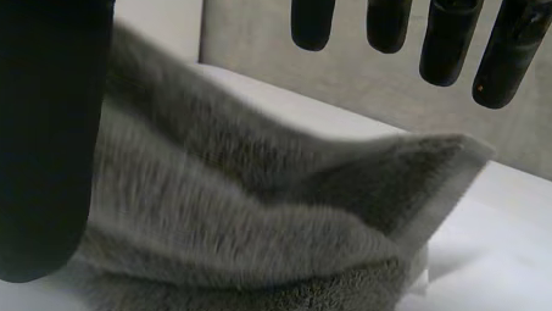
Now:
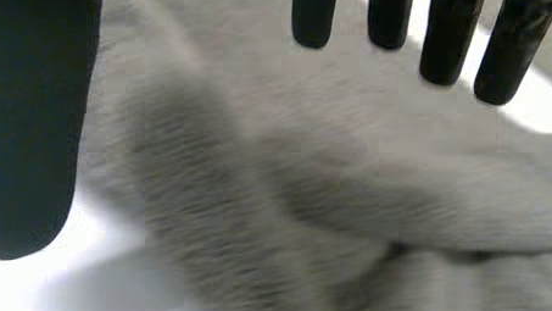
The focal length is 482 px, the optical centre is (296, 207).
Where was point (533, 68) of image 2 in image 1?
out of view
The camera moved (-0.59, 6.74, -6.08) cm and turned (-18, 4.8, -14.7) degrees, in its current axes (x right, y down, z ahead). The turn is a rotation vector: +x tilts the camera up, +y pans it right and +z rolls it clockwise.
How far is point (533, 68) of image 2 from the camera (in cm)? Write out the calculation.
Same point in image 1: out of view, so can't triangulate
Depth by eye ≈ 59.0 cm
